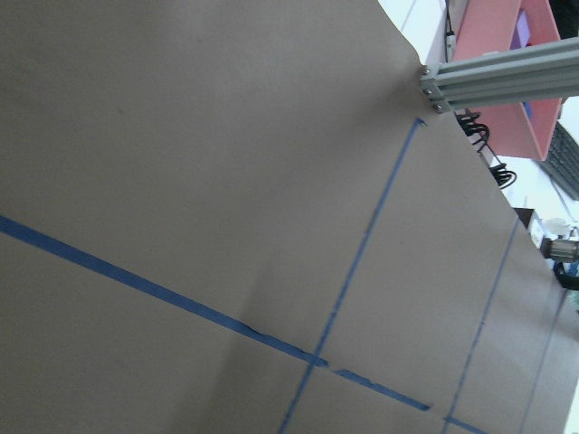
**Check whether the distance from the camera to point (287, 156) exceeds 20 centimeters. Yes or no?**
Yes.

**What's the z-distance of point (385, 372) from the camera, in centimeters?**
52.9 centimeters.

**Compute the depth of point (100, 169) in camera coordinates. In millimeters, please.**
305 millimeters.

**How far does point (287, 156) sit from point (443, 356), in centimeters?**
40.1 centimeters.

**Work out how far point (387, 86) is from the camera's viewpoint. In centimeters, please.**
49.7 centimeters.

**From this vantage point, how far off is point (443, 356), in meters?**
0.613 meters.

